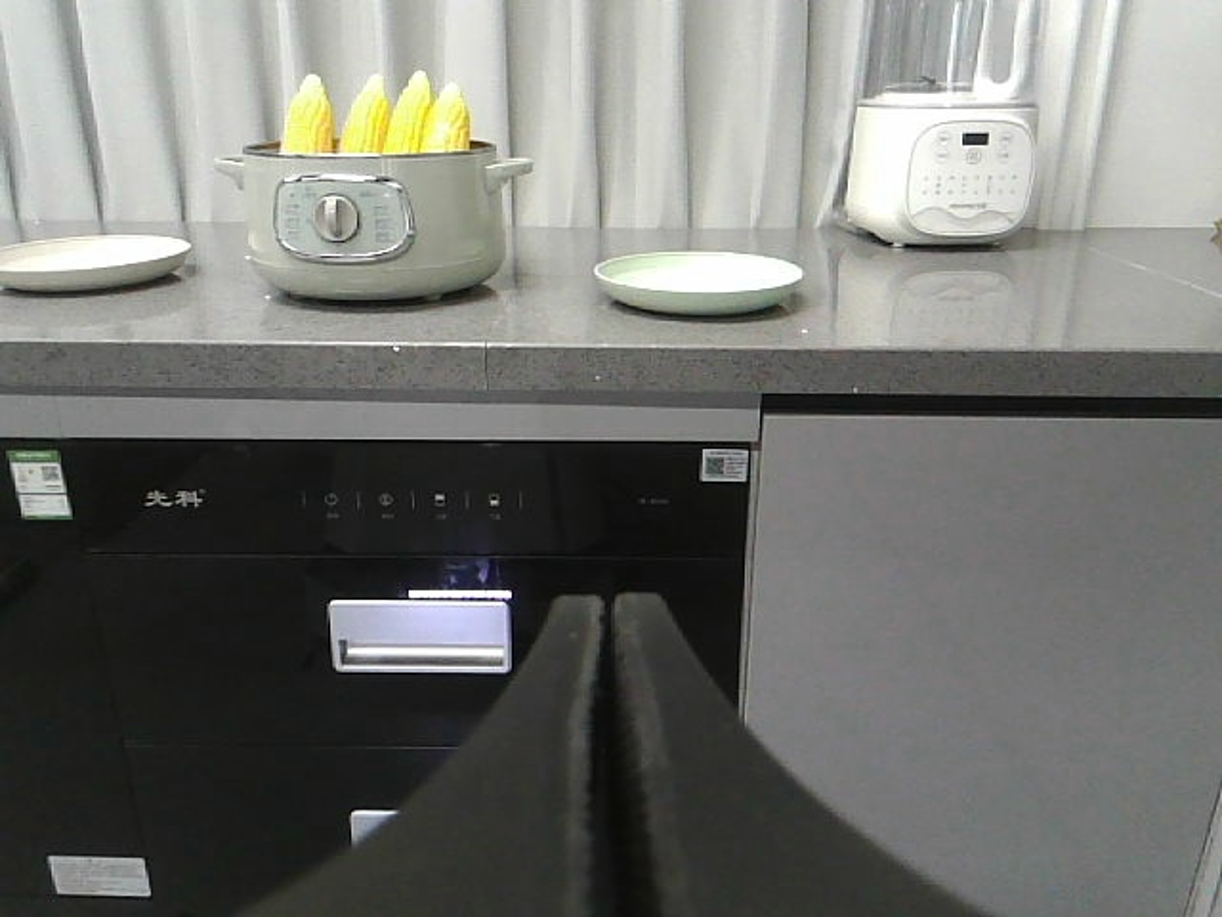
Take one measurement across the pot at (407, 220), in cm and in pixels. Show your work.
True size ≈ 23.3 cm
Opposite edges: (247, 220), (503, 220)
Apparent size = 503 - 247 = 256 px
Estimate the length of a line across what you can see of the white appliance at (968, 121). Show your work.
True size ≈ 20.9 cm
Opposite edges: (856, 120), (1035, 123)
Apparent size = sqrt((1035 - 856)^2 + (123 - 120)^2) = 179 px
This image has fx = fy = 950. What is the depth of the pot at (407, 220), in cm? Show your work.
Distance = focal length * true size / apparent size = 950 * 23.3 / 256 = 86.5 cm
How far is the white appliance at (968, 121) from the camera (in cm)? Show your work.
Distance = focal length * true size / apparent size = 950 * 20.9 / 179 = 110.9 cm
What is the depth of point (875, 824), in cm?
94.2
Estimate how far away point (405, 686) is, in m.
0.903
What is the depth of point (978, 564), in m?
0.836
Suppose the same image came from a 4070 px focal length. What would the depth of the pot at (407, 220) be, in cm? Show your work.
Distance = focal length * true size / apparent size = 4070 * 23.3 / 256 = 370.4 cm
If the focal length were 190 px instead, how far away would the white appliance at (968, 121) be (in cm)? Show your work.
Distance = focal length * true size / apparent size = 190 * 20.9 / 179 = 22.2 cm
